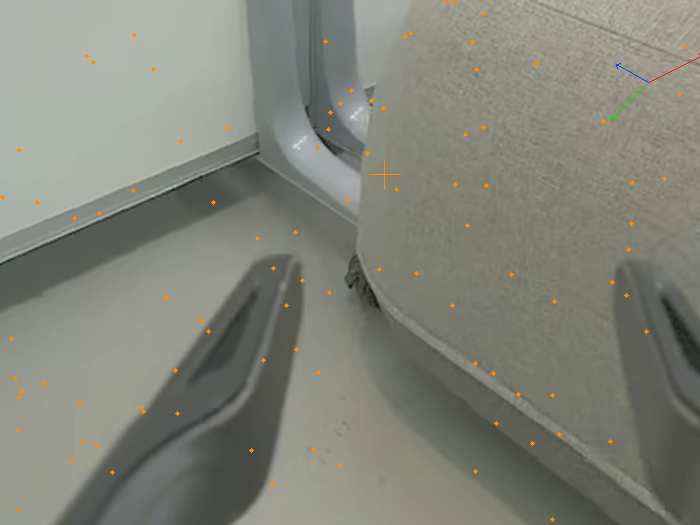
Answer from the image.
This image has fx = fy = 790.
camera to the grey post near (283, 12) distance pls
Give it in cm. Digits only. 64.3
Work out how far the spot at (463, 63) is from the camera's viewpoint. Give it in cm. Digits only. 38.5
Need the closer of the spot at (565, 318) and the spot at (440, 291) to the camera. spot at (565, 318)
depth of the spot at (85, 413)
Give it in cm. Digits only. 57.2
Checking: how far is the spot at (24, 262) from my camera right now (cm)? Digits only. 68.9
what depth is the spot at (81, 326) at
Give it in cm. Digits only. 63.3
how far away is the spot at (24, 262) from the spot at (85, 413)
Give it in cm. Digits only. 18.1
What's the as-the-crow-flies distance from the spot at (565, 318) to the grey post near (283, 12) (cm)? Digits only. 38.7
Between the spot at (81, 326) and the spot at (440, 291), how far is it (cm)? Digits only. 31.9
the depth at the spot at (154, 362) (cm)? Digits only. 60.7
